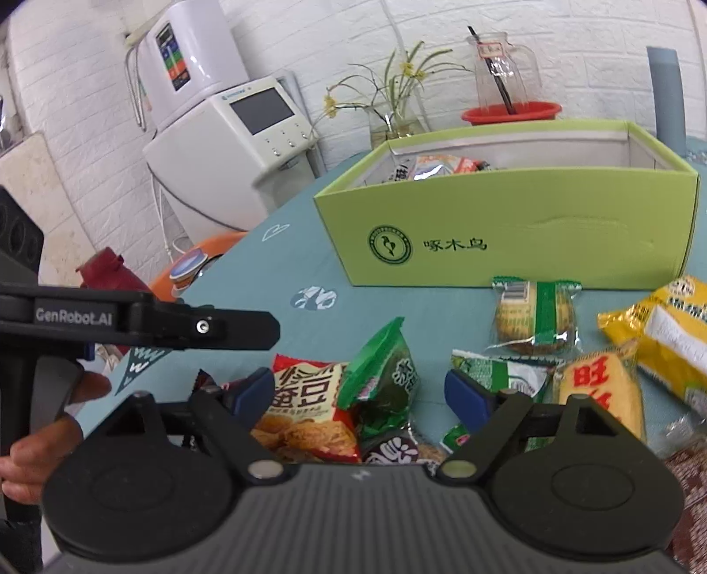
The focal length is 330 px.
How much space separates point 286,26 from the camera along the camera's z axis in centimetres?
60.4

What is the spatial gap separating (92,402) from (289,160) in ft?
2.12

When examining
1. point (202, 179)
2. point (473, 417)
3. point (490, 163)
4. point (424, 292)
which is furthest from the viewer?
point (202, 179)

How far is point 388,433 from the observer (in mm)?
142

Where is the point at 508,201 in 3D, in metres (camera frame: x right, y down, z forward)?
(0.090, -0.058, 0.188)

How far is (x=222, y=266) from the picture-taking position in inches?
18.10

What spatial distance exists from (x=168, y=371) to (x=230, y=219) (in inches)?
23.00

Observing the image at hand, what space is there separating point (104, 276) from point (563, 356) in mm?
642

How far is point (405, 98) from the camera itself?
54.4 centimetres

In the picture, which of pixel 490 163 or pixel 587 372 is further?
pixel 490 163

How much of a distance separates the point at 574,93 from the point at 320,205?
59.8cm

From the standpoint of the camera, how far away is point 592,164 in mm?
263

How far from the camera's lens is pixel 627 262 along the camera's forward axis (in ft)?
0.56

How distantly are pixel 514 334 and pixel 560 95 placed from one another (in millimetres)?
607

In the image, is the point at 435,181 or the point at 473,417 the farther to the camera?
the point at 435,181

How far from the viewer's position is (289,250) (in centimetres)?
41.7

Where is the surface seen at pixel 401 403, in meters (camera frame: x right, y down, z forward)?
(0.018, 0.053, 0.152)

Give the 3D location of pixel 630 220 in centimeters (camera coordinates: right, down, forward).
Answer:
(16.6, -4.6, 15.2)

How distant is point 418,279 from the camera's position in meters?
0.26

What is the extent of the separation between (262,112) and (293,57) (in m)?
0.19

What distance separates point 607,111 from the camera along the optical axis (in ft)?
1.47

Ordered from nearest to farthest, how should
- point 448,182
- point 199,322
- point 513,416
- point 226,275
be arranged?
point 513,416 → point 199,322 → point 448,182 → point 226,275
